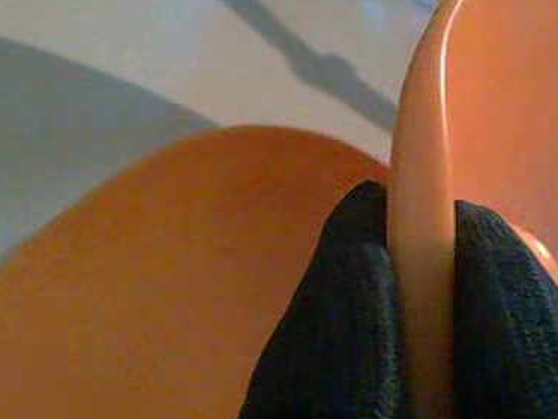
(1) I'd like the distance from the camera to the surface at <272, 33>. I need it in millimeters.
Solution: About 315 mm
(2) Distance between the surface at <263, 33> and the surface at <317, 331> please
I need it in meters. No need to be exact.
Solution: About 0.27 m
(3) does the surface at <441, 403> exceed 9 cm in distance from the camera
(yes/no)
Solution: No
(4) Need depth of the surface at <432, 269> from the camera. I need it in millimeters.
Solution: About 72 mm
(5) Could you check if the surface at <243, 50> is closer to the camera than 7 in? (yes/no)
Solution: No
